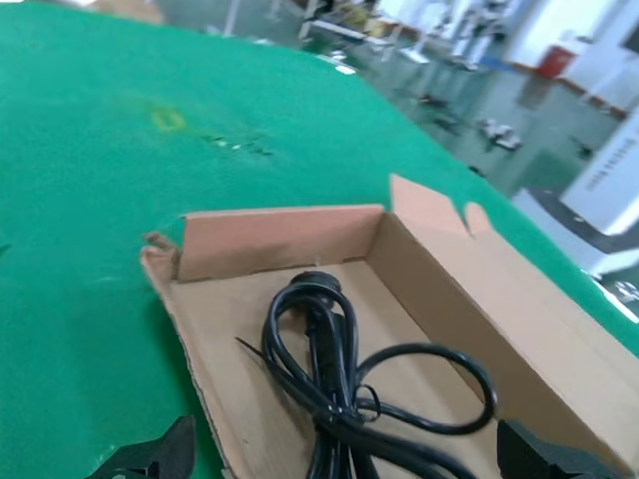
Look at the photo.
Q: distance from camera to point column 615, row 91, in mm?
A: 5307 mm.
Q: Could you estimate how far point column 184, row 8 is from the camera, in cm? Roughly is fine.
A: 338 cm.
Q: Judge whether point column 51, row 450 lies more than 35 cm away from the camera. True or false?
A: False.
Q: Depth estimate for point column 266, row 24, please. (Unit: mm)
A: 3885 mm.
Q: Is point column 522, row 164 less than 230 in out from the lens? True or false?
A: True.
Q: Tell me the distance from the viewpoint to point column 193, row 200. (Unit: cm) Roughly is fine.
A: 37 cm.
